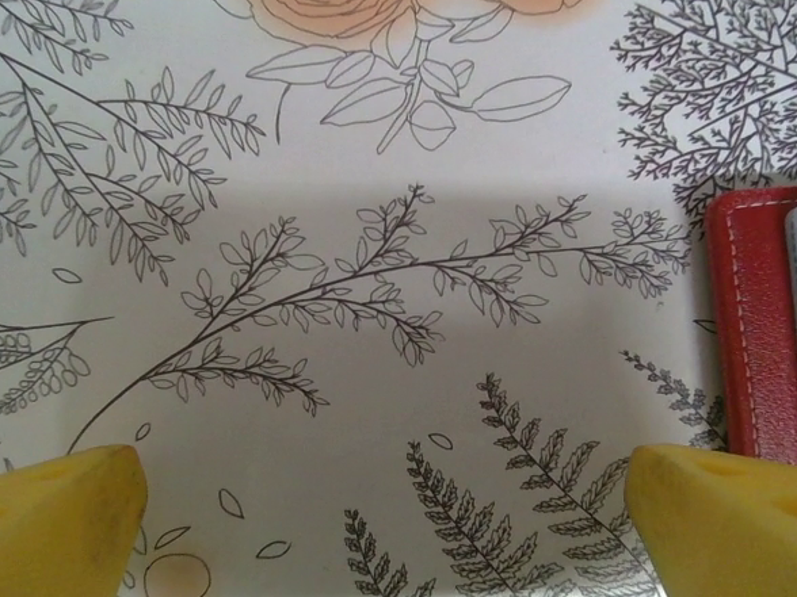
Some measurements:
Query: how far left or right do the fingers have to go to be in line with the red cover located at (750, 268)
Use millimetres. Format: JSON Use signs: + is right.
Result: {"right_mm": 66}
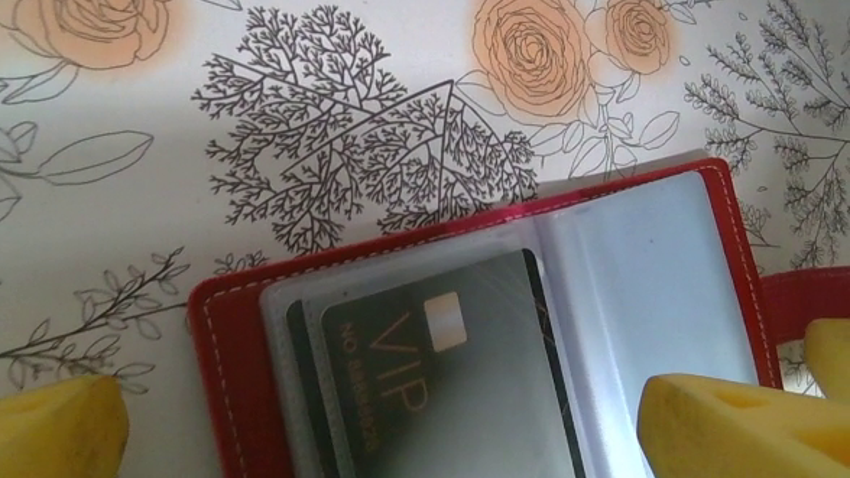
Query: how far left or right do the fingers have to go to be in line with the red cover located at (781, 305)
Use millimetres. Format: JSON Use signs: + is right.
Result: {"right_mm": 116}
